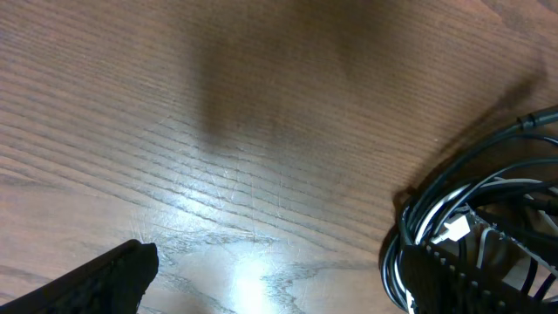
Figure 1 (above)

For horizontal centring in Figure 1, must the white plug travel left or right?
left
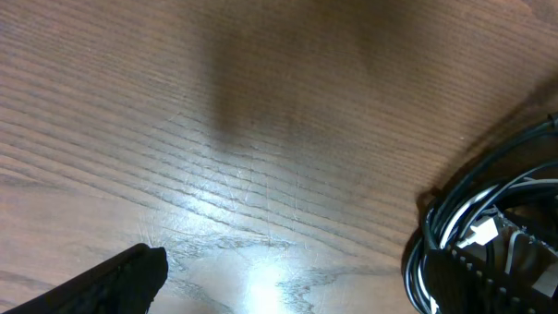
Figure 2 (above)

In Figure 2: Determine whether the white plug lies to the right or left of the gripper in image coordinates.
right
